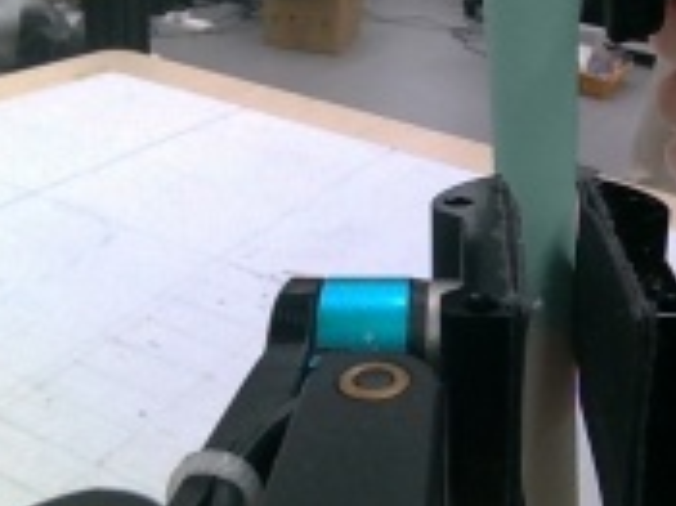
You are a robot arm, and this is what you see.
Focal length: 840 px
Question: how far the spot at pixel (596, 59) from the spot at pixel (473, 79)
I need it in centimetres.
Answer: 46.3 centimetres

Question: Camera-to-spot at pixel (307, 13) range? I need it in centimetres.
Answer: 301.0 centimetres

Question: How far into the scene is the spot at pixel (596, 59), counting from the camera? I need it in centimetres.
Answer: 293.3 centimetres

Question: Do you think the spot at pixel (156, 106) or the spot at pixel (473, 79) is closer to the camera?
Answer: The spot at pixel (156, 106)

Question: How far does the spot at pixel (627, 283) lie from the point of view of this shot? I need it in centimetres.
Answer: 7.9 centimetres

Question: Is the spot at pixel (411, 426) less than 10 centimetres from the camera? Write 1 for yes and 0 for no.
Answer: 1

Question: What's the straight distance from the spot at pixel (156, 106) over to the spot at pixel (36, 365)? I need it in centimetres.
Answer: 31.4 centimetres

Question: Depth estimate for the spot at pixel (36, 365), please. I need it in centimetres.
Answer: 35.4 centimetres

